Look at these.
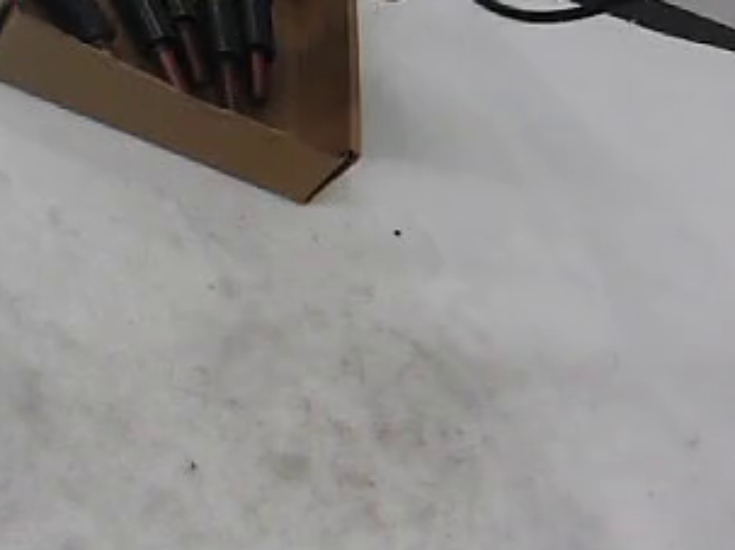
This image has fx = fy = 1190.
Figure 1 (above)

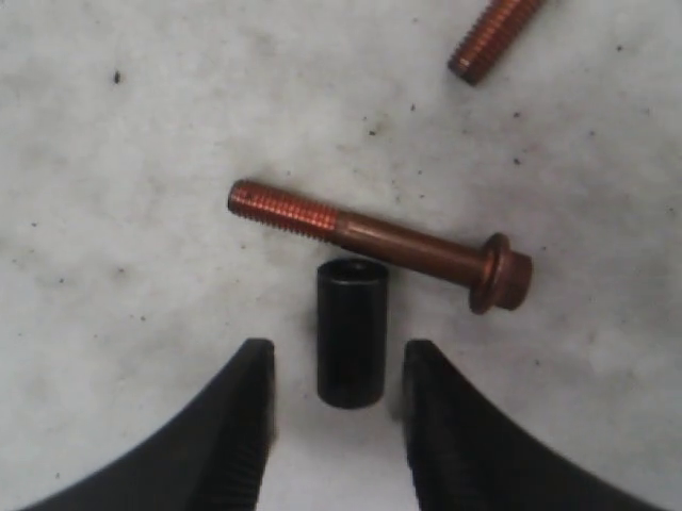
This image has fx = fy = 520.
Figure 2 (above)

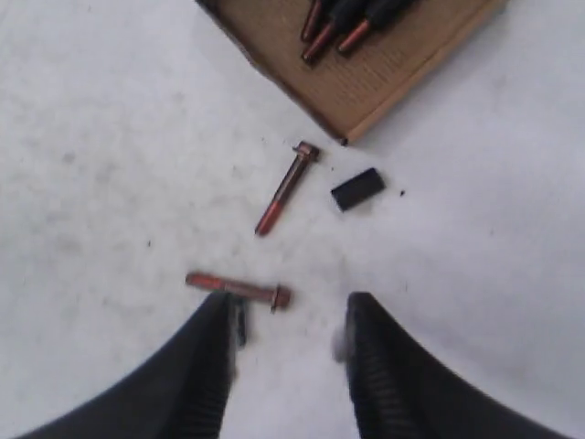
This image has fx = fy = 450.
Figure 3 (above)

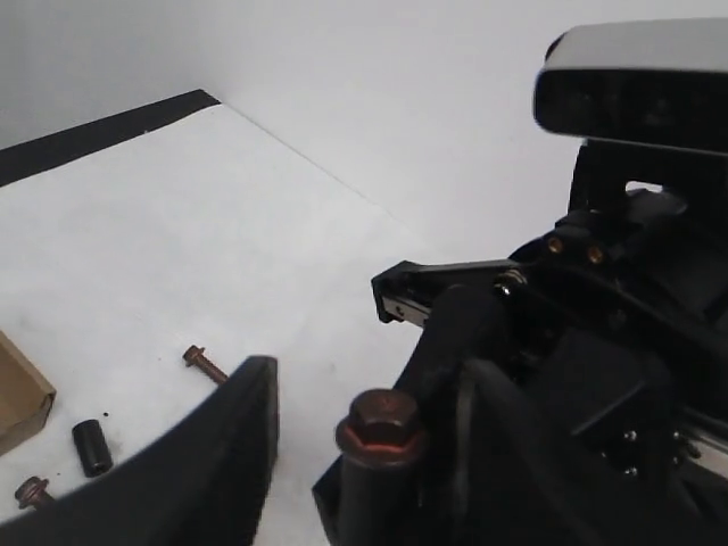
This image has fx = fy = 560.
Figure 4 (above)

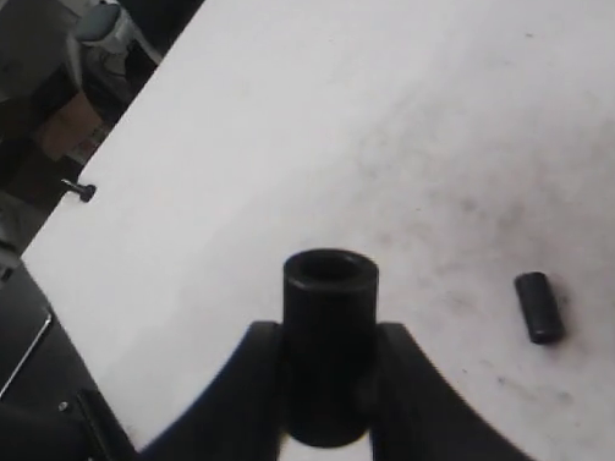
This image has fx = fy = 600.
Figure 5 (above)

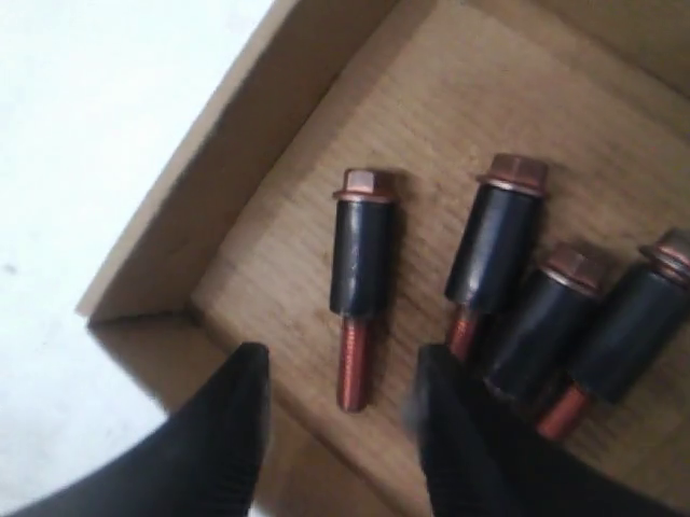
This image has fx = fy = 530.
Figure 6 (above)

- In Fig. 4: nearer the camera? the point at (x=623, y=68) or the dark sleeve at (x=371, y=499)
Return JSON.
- {"answer": "dark sleeve at (x=371, y=499)"}
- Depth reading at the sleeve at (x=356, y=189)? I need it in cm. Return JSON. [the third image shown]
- {"answer_cm": 29}
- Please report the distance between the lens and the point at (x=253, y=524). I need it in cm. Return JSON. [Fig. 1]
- {"answer_cm": 44}
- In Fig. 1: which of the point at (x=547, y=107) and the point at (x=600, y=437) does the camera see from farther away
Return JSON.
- {"answer": "point at (x=547, y=107)"}
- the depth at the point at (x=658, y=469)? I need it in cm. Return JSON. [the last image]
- {"answer_cm": 15}
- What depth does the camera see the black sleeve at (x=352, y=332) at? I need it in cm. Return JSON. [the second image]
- {"answer_cm": 13}
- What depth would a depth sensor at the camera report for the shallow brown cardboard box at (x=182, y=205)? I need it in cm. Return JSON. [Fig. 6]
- {"answer_cm": 15}
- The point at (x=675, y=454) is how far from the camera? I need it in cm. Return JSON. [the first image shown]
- {"answer_cm": 61}
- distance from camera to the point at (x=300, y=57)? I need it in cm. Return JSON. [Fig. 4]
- {"answer_cm": 72}
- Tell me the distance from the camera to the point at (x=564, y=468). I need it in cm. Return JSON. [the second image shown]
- {"answer_cm": 7}
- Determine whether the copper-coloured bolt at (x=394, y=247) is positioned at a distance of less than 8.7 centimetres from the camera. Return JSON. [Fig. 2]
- {"answer": false}
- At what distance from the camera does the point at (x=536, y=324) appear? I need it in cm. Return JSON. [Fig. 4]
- {"answer_cm": 17}
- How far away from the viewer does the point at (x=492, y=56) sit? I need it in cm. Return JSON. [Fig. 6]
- {"answer_cm": 16}
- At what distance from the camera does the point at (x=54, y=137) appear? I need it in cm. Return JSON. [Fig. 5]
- {"answer_cm": 188}
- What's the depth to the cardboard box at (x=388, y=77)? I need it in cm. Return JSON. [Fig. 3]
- {"answer_cm": 30}
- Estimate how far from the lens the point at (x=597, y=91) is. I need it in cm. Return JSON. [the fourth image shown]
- {"answer_cm": 14}
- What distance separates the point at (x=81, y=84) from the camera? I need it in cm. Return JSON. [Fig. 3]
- {"answer_cm": 33}
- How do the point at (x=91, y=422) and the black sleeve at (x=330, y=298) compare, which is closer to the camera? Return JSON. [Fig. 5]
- {"answer": "black sleeve at (x=330, y=298)"}
